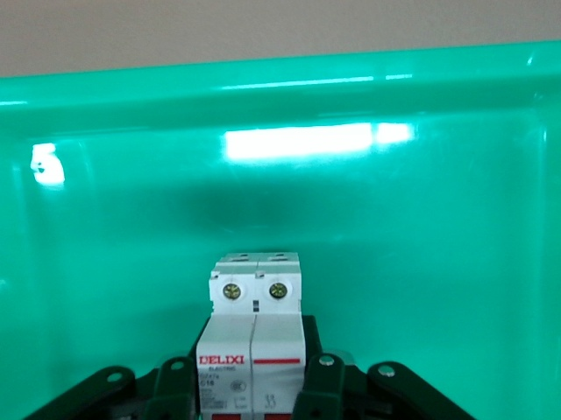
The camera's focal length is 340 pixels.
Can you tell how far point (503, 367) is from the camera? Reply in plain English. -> The camera sees point (503, 367) at a depth of 7.7 in.
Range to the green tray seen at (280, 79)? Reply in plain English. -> From the lens, the green tray seen at (280, 79) is about 5.8 in away.
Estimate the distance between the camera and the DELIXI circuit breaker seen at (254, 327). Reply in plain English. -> From the viewpoint of this photo, the DELIXI circuit breaker seen at (254, 327) is 4.8 in away.
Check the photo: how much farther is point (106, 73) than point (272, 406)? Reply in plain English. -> Taking point (272, 406) as the reference, point (106, 73) is farther away by 1.4 in.
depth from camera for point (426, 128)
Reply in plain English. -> The estimated depth of point (426, 128) from the camera is 7.0 in.
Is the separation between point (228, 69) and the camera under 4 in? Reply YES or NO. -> NO.
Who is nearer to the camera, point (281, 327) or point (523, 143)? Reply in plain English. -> Between point (281, 327) and point (523, 143), the lens is nearest to point (281, 327).
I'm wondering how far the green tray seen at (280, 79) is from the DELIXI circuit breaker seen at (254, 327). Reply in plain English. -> The Euclidean distance from the DELIXI circuit breaker seen at (254, 327) to the green tray seen at (280, 79) measures 4.1 in.
